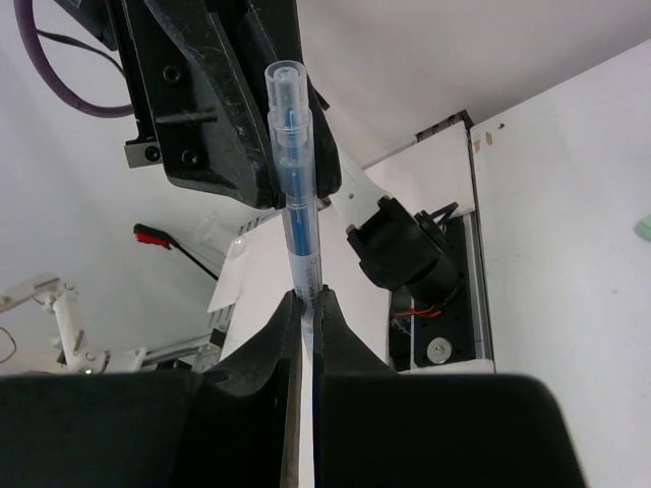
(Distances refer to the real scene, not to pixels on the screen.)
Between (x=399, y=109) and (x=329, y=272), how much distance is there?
29.7cm

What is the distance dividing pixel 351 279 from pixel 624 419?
376mm

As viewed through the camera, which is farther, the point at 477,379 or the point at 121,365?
the point at 121,365

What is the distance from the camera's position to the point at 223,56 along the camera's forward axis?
107 millimetres

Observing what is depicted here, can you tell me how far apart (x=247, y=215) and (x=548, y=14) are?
69.4cm

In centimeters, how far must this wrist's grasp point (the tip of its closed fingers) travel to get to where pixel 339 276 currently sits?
49.7

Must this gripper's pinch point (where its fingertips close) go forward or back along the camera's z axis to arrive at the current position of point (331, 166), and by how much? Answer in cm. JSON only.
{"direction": "back", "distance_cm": 5.1}

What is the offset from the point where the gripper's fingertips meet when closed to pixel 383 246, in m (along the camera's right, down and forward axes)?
(0.061, -0.020, 0.248)

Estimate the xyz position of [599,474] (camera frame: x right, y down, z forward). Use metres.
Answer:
(0.206, 0.172, 0.300)

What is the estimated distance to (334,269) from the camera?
0.66m

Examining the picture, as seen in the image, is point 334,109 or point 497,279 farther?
point 334,109

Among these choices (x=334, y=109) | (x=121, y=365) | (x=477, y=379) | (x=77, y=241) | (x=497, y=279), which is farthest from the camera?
(x=77, y=241)

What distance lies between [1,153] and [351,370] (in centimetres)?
113.6

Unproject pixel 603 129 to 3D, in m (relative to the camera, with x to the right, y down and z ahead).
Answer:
(0.322, -0.137, 0.462)

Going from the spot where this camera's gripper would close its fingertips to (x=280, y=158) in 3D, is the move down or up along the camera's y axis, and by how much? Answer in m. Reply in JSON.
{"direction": "up", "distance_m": 0.039}

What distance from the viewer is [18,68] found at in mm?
731

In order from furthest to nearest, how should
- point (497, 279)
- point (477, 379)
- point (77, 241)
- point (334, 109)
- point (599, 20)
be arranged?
point (77, 241), point (334, 109), point (599, 20), point (497, 279), point (477, 379)

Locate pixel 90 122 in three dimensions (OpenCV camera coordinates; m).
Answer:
(-0.482, -0.253, 0.808)

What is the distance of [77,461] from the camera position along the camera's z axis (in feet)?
0.10

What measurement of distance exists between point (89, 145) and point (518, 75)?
84.2 cm

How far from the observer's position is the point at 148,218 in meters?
1.03

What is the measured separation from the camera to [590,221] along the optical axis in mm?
414

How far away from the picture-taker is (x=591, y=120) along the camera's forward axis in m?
0.48

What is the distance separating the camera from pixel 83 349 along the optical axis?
874 mm

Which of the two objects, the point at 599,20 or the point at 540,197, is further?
the point at 599,20

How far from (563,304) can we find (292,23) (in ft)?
1.24

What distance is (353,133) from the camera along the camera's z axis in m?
0.72
